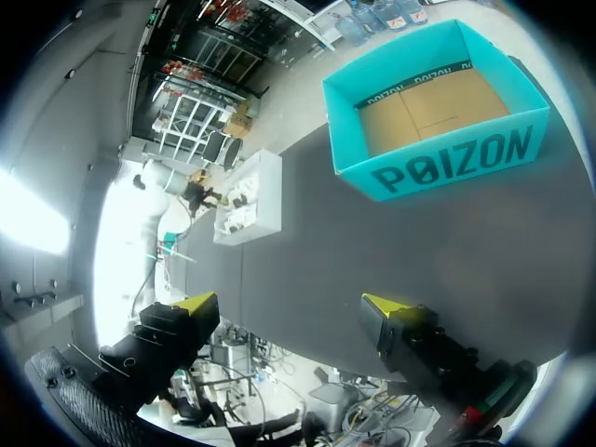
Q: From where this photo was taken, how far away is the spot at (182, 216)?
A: About 440.1 centimetres.
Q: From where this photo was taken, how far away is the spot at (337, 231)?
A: About 47.6 centimetres.
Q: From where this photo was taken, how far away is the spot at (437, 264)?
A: About 28.2 centimetres.
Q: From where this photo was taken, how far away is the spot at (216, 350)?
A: About 171.6 centimetres.
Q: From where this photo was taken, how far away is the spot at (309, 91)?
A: About 201.8 centimetres.
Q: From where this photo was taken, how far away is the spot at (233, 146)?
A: About 189.2 centimetres.
